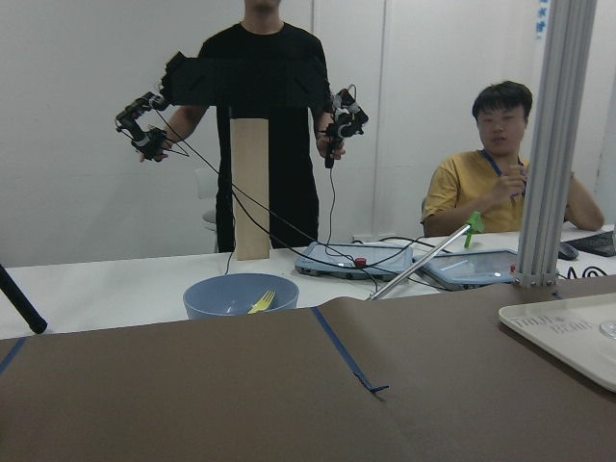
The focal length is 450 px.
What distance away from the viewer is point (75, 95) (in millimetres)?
2150

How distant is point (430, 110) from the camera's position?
8.767 feet

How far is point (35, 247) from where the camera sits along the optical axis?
7.447 feet

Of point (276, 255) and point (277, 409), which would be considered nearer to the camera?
point (277, 409)

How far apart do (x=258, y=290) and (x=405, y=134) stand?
2063mm

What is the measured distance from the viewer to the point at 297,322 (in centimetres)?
64.0

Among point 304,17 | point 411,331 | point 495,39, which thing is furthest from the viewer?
point 495,39

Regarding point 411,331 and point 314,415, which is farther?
point 411,331

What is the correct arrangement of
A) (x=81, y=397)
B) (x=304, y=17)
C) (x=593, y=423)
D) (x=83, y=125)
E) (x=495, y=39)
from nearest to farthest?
1. (x=593, y=423)
2. (x=81, y=397)
3. (x=83, y=125)
4. (x=304, y=17)
5. (x=495, y=39)

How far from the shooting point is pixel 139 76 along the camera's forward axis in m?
2.208

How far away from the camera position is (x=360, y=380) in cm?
49.7

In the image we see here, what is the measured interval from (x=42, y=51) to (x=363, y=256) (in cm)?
187.2

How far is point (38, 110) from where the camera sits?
212.1cm

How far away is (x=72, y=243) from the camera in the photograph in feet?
7.601

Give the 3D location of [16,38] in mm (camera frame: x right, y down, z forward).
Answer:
(-1333, -894, 2031)

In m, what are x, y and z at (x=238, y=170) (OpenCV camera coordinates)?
(-0.188, -0.168, 1.196)

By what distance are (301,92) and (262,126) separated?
0.137 meters

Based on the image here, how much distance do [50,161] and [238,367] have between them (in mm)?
2106

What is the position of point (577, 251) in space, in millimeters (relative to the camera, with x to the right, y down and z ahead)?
(771, 52, 1284)

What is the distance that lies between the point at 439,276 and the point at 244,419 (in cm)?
72.1

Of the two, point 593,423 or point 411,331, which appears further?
point 411,331

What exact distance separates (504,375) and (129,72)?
7.306ft

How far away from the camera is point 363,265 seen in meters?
1.087
